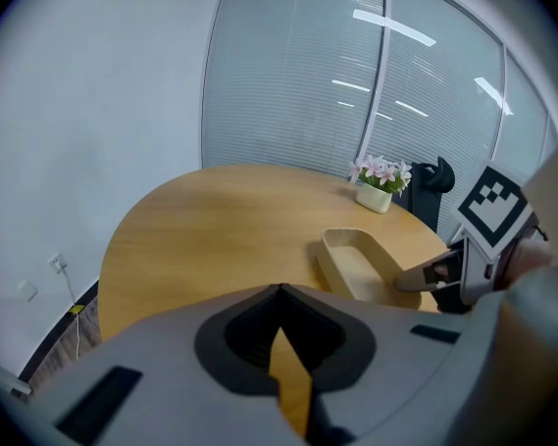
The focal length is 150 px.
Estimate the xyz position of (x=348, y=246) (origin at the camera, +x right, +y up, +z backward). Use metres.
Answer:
(0.133, -0.046, -0.267)

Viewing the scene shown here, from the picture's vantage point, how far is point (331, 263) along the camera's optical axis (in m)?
0.182

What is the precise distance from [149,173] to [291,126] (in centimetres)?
89.8

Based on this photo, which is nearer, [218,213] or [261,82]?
[218,213]

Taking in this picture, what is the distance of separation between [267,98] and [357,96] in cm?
49.7

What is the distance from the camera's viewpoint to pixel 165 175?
79.7cm

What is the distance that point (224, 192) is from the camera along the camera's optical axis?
1.225 feet

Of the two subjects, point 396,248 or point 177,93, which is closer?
point 396,248

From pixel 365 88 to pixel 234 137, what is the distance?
0.813 metres

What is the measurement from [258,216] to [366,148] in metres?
0.783

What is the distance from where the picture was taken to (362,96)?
22.49 inches

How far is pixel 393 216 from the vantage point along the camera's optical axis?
0.458 m

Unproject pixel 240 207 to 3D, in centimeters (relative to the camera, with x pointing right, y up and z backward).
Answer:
(-8.7, 3.5, -32.6)

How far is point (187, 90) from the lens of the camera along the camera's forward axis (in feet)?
2.041

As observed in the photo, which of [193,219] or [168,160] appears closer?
[193,219]

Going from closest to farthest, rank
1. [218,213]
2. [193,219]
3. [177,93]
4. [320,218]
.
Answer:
1. [193,219]
2. [218,213]
3. [320,218]
4. [177,93]

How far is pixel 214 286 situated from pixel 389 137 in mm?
1013

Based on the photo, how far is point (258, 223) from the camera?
0.940 ft

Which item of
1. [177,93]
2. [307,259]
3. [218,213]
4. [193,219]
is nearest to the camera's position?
[307,259]

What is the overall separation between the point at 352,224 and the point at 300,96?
753 mm

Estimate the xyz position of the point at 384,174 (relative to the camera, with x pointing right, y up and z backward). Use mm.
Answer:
(324, 144, -383)

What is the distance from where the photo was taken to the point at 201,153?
35.94 inches

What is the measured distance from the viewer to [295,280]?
7.53 inches
